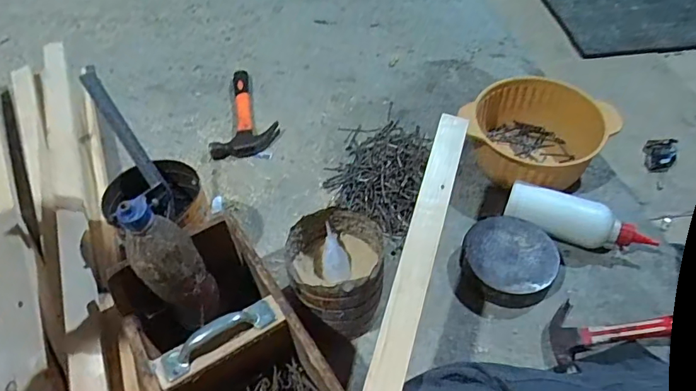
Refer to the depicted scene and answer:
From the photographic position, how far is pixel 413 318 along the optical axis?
51.9 centimetres

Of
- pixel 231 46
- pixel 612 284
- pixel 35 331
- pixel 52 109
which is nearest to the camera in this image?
pixel 35 331

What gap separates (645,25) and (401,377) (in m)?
1.704

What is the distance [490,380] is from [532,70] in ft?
2.684

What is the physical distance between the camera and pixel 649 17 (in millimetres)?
1703

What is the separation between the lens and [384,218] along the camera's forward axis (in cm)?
80.9

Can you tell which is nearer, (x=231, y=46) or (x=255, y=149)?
(x=255, y=149)

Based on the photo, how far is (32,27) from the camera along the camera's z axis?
4.015 feet

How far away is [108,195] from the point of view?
2.270ft

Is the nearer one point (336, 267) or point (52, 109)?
point (336, 267)

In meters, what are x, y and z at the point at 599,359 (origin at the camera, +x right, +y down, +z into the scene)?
(0.333, 0.217, 0.658)

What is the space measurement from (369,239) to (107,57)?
0.832 metres

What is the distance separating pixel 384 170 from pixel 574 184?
0.329m

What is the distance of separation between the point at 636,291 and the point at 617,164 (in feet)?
2.294

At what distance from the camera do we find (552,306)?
716 millimetres

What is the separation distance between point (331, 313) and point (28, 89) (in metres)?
0.841

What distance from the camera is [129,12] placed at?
1306 mm

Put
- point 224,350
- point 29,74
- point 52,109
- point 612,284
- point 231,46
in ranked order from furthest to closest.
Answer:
point 231,46
point 29,74
point 52,109
point 612,284
point 224,350

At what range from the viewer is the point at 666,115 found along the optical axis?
1413 millimetres

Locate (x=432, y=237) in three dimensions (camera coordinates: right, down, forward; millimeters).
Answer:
(97, 48, 573)

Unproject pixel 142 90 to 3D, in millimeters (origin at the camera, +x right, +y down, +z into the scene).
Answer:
(-450, -229, 1087)

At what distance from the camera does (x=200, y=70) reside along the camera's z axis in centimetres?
112.5

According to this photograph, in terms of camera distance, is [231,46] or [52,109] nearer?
[52,109]
